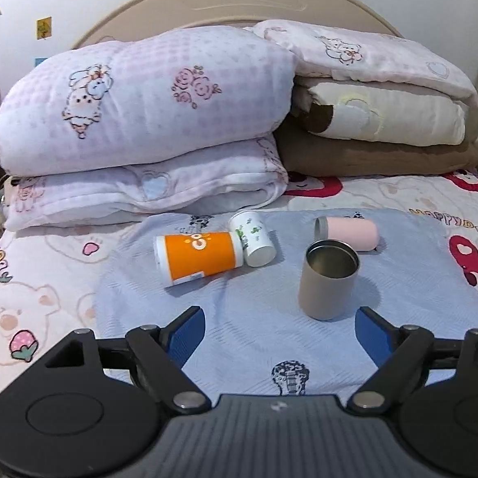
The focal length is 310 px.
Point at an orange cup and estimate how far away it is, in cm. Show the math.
Location: (185, 258)
Edges: (157, 262), (240, 241)
Size in the image = sqrt((240 - 157)^2 + (262 - 241)^2) = 86 px
True size: about 13.3 cm
Depth = focal length * true size / size in the image = 310 * 13.3 / 86 = 47.9 cm
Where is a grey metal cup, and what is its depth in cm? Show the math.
Location: (331, 265)
Edges: (317, 319), (337, 240)
Size in the image = sqrt((337 - 317)^2 + (319 - 240)^2) = 81 px
True size: about 11.9 cm
Depth = focal length * true size / size in the image = 310 * 11.9 / 81 = 45.5 cm
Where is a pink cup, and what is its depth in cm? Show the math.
Location: (358, 234)
Edges: (314, 232), (378, 235)
Size in the image = sqrt((378 - 314)^2 + (235 - 232)^2) = 64 px
True size: about 11.7 cm
Depth = focal length * true size / size in the image = 310 * 11.7 / 64 = 56.7 cm
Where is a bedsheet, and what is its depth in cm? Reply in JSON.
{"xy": [40, 276], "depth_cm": 46.4}
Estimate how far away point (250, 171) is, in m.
0.59
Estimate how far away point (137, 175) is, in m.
0.57
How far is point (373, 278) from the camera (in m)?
0.51
